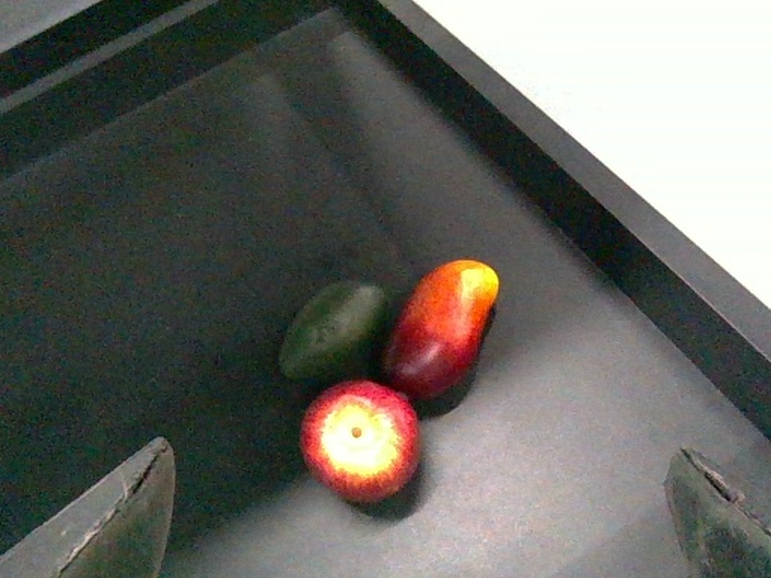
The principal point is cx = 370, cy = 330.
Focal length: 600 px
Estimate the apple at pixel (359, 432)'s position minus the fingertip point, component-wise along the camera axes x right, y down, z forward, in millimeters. [-15, 42, 280]
